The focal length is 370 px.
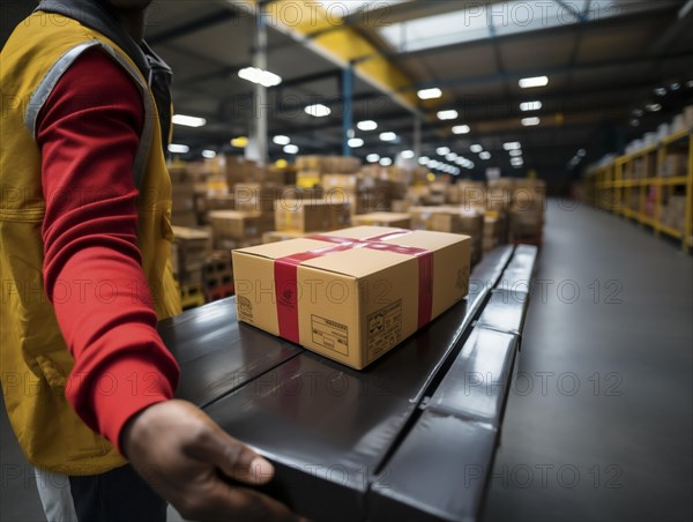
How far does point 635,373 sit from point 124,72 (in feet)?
10.7

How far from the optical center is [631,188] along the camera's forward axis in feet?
39.3

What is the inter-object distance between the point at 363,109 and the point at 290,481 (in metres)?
13.8

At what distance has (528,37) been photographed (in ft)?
27.1

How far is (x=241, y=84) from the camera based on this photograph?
33.9 feet

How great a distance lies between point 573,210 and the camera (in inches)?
711

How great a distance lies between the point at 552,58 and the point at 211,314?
39.7 feet

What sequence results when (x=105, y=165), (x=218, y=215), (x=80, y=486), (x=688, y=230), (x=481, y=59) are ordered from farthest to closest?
(x=481, y=59) > (x=688, y=230) > (x=218, y=215) > (x=80, y=486) > (x=105, y=165)

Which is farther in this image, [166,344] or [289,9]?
[289,9]

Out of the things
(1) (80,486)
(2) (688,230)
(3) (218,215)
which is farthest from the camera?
(2) (688,230)

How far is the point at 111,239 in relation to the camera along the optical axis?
548 millimetres

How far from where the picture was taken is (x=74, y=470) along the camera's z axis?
0.80 m

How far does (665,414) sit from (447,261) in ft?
6.51

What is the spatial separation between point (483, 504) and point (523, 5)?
30.1 ft

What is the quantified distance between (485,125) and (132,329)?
20310 millimetres

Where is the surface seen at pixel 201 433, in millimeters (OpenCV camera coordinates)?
(-169, 201, 437)

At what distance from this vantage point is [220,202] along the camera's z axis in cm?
578

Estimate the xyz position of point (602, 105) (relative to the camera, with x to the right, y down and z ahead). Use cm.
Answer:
(1010, -613, 1479)

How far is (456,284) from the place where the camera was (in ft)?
4.13

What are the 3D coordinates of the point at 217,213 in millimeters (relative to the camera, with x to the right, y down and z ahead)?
(-1720, -640, 5004)

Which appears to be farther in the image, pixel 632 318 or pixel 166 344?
pixel 632 318

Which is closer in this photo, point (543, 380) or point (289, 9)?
point (543, 380)

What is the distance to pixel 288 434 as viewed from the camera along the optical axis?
64 centimetres
